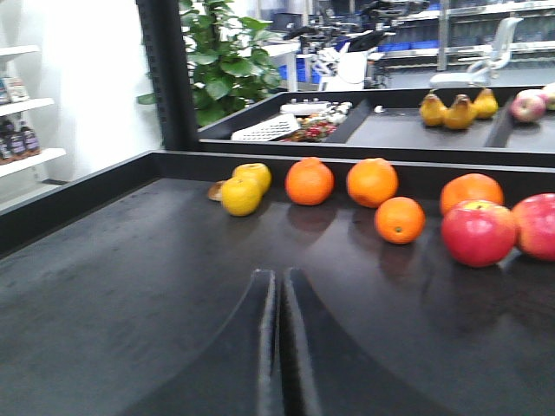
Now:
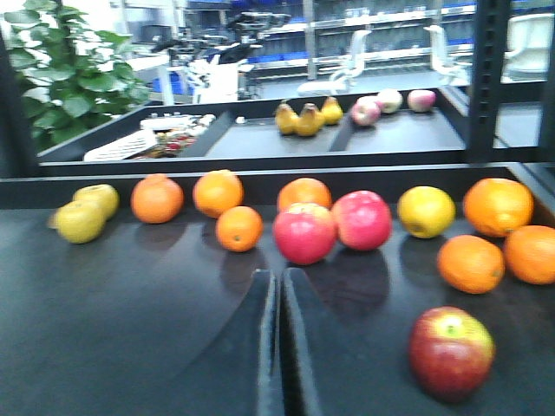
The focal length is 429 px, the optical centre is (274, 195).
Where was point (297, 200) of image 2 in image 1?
[466, 197]
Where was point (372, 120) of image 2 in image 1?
[536, 116]
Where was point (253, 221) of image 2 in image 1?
[416, 214]
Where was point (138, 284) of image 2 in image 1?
[298, 262]
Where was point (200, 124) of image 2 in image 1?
[338, 111]
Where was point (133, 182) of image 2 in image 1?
[288, 163]
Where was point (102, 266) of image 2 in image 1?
[261, 240]
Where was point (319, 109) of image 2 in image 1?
[472, 101]
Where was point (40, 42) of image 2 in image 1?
[190, 28]
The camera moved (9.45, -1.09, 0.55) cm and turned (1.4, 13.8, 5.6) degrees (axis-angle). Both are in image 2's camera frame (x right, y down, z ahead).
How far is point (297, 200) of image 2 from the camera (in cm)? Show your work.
Same point in image 1: (466, 197)
Lens distortion: small
With the camera's turn undone = (466, 197) rotated by (-1.4, -13.8, -5.6) degrees = (352, 194)
Disparity in x = 352 − 297 = 55 px
Pixels from centre = 352 − 274 = 78 px
Depth = (focal length × move right − pixels from centre × move ahead) / disparity = (429 × 9.45 − 78 × 0.55) / 55 = (4054.05 − 42.9) / 55 = 4011.15 / 55 = 72.9 cm
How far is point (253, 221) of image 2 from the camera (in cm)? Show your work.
Same point in image 1: (416, 214)
Lens distortion: small
With the camera's turn undone = (416, 214) rotated by (-1.4, -13.8, -5.6) degrees = (310, 215)
Disparity in x = 310 − 253 = 57 px
Pixels from centre = 310 − 274 = 36 px
Depth = (focal length × move right − pixels from centre × move ahead) / disparity = (429 × 9.45 − 36 × 0.55) / 57 = (4054.05 − 19.8) / 57 = 4034.25 / 57 = 70.8 cm
